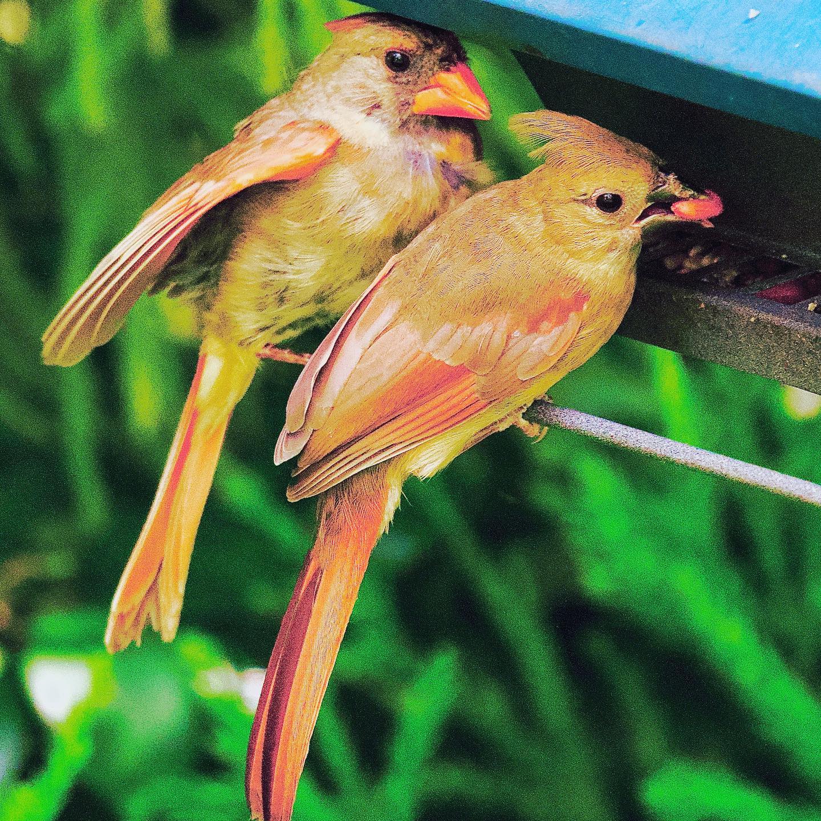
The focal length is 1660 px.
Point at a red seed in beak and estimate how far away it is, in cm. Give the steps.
Pixel: (698, 208)
Edges: (671, 211), (723, 204)
Size in pixels = √((723 - 671)² + (211 - 204)²) = 52 px
Physical size ≈ 1.4 cm
Depth = focal length · physical size / size in pixels = 1660 · 1.4 / 52 = 44.7 cm
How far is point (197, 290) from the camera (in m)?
0.523
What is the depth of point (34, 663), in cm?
63.1
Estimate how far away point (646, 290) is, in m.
0.472
